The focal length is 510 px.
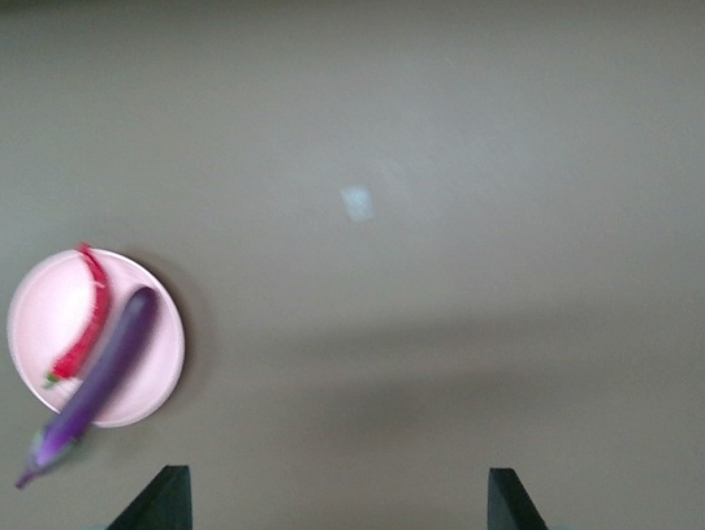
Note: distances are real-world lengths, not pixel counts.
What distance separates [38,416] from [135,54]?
1.434 feet

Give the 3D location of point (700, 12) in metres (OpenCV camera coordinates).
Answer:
(0.347, -0.252, 0.496)

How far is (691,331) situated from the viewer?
1.677 ft

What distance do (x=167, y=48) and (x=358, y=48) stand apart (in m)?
0.209

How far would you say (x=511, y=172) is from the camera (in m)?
0.527

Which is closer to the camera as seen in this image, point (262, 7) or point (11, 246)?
point (262, 7)

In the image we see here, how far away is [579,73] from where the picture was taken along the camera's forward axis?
20.21 inches

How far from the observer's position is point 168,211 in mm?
575

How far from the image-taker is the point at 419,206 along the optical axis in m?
0.540

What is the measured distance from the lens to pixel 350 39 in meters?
0.540

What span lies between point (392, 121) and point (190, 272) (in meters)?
0.278

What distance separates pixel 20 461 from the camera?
2.018 feet

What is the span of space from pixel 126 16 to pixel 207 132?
0.501 ft

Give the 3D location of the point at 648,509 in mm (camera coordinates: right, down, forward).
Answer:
(326, 269, 526)

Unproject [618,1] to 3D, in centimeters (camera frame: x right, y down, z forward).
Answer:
(26.8, -26.5, 50.5)

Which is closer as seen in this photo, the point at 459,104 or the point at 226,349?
the point at 459,104

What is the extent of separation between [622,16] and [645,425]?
0.427 m

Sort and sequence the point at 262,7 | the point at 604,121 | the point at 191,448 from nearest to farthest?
the point at 604,121
the point at 262,7
the point at 191,448

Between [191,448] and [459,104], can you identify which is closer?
[459,104]

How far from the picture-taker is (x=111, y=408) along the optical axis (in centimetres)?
58.1

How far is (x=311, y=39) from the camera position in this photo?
1.788ft

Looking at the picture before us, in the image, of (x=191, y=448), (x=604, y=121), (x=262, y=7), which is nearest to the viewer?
(x=604, y=121)

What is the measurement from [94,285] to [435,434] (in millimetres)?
410
